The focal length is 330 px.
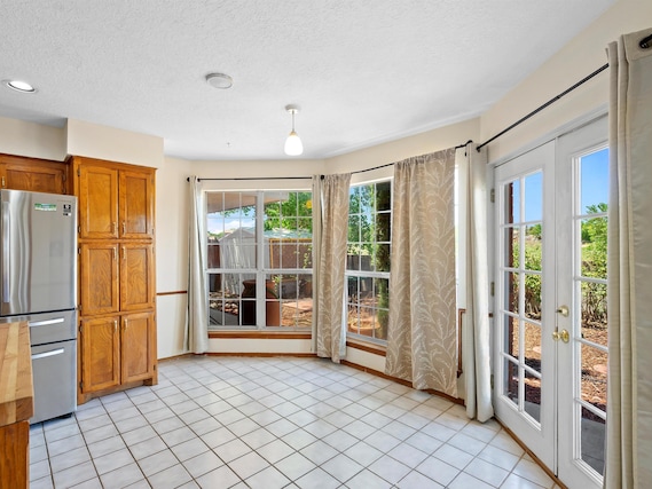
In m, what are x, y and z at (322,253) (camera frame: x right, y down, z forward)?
(-0.05, 0.11, 4.12)

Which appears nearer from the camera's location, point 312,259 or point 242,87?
point 242,87

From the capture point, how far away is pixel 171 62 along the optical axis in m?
2.01

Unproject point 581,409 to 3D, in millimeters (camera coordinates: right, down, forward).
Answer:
(1449, 939, 1938)

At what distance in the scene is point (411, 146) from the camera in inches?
134

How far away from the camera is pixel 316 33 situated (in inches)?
69.3

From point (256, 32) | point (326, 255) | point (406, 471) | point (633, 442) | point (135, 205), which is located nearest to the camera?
point (633, 442)

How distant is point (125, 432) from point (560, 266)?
3277 millimetres

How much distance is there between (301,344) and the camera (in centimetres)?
431

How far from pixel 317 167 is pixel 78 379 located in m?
3.36

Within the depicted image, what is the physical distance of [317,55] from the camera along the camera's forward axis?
1963 millimetres

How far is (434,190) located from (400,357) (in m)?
1.70

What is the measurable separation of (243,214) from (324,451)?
3.01m

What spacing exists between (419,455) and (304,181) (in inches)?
125

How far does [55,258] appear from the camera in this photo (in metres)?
2.72

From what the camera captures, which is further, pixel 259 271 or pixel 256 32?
pixel 259 271

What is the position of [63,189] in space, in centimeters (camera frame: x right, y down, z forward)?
(-256, -53, 316)

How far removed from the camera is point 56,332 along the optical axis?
2709 mm

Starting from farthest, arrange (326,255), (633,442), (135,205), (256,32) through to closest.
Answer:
(326,255) > (135,205) > (256,32) > (633,442)

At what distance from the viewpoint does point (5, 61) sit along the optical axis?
198cm

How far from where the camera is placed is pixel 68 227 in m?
2.79

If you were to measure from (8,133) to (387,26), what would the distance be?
332 cm

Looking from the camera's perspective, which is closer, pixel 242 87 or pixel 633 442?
pixel 633 442
